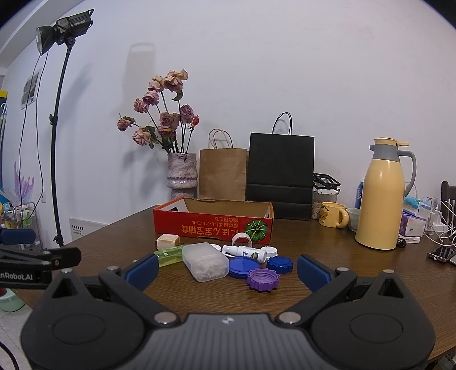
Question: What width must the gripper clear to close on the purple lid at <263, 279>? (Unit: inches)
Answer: 2.1in

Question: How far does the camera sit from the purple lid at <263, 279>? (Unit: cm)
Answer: 32.5cm

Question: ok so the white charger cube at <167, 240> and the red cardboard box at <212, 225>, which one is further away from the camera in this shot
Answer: the red cardboard box

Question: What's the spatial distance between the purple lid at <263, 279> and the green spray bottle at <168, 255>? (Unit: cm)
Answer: 18.7cm

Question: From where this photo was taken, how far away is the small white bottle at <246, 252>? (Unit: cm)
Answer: 43.3cm

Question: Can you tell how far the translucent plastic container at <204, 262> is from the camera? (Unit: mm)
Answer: 349mm

